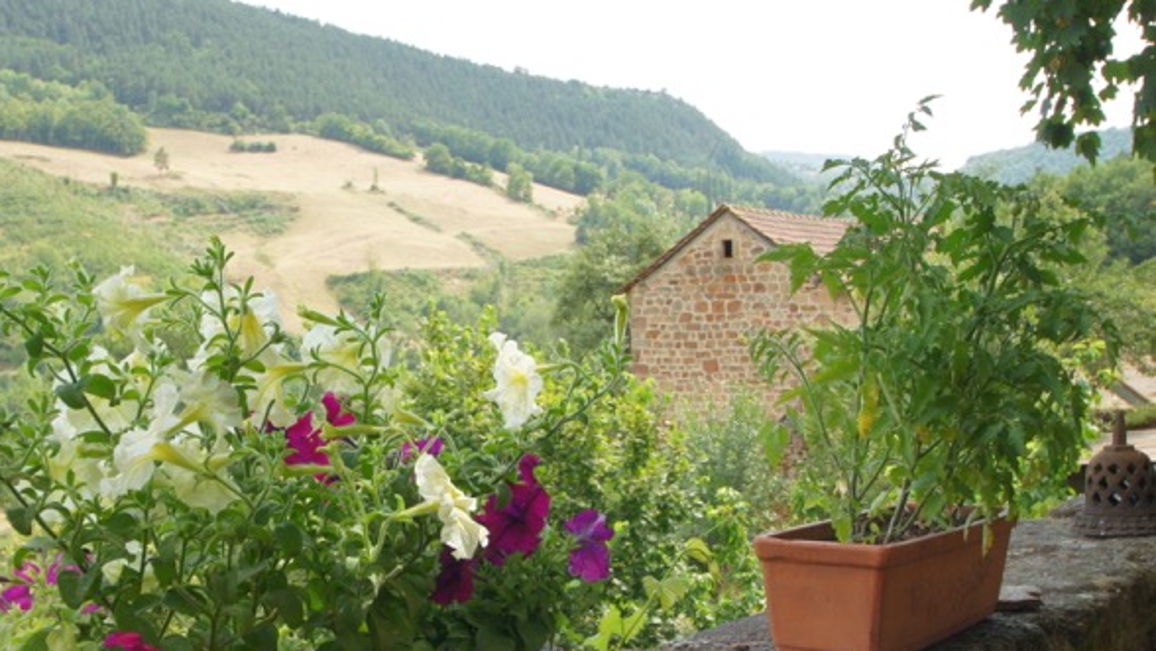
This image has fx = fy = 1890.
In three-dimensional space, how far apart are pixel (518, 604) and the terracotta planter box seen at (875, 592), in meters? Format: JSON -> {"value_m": 0.54}
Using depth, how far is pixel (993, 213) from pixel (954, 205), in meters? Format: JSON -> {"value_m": 0.06}
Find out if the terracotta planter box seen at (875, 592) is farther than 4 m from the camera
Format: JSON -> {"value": false}
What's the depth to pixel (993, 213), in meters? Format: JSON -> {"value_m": 2.65}
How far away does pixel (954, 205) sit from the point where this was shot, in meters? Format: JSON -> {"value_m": 2.65}
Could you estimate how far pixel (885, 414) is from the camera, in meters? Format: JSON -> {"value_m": 2.66}
